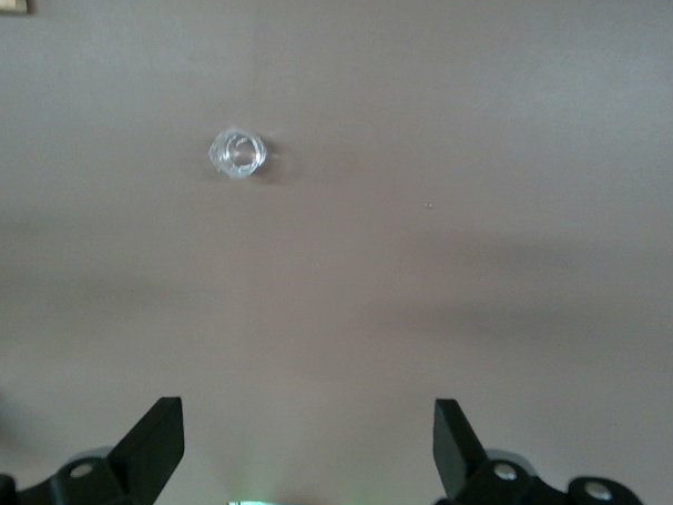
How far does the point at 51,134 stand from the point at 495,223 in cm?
52.5

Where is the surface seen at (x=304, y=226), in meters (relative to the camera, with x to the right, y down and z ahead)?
(-0.038, -0.031, 0.515)

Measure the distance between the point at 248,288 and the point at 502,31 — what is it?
1.344ft

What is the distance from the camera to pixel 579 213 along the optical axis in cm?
50.4

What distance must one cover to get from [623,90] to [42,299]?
2.416 feet

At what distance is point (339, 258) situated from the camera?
20.66 inches

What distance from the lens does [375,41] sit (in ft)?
1.50

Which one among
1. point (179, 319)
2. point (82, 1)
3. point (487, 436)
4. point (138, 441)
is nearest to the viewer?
point (138, 441)

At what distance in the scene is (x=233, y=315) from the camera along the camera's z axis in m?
0.55

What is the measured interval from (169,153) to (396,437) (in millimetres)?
475

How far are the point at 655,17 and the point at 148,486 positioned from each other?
59.6 cm

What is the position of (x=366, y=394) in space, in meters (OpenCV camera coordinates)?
(0.041, 0.191, 0.577)

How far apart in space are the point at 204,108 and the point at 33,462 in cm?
56.2

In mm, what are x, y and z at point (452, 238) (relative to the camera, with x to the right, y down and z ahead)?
(140, -17, 515)

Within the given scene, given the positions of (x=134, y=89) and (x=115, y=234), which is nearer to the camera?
(x=134, y=89)

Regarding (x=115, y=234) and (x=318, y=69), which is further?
(x=115, y=234)

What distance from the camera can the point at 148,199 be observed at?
20.04 inches

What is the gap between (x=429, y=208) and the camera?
50.7 centimetres

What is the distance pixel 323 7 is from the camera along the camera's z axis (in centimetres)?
44.9

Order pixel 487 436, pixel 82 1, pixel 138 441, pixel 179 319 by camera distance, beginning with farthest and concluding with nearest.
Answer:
pixel 487 436, pixel 179 319, pixel 82 1, pixel 138 441

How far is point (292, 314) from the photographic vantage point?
1.794 ft

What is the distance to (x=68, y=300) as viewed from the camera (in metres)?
0.55

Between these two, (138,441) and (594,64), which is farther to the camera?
(594,64)
